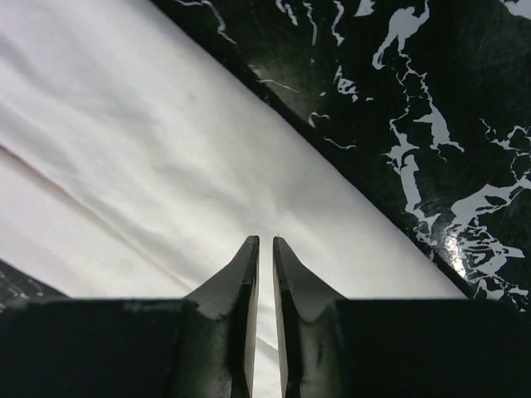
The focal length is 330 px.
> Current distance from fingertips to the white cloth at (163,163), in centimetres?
5.8
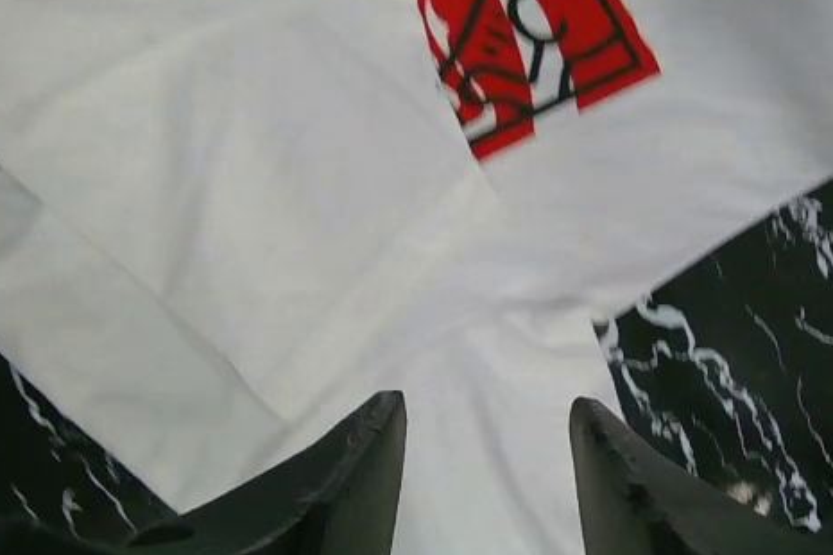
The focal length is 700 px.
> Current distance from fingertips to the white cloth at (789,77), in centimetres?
44.5
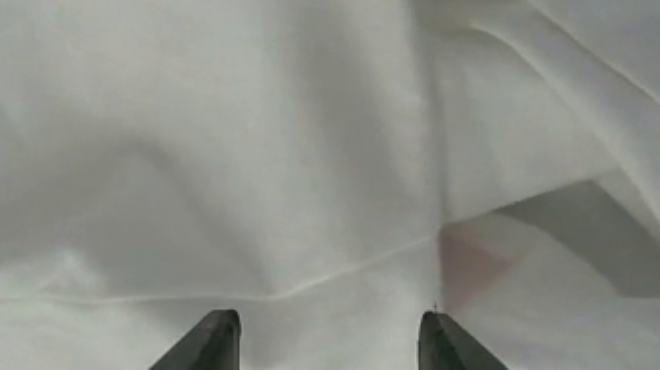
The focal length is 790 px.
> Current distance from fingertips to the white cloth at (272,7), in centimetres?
10.2
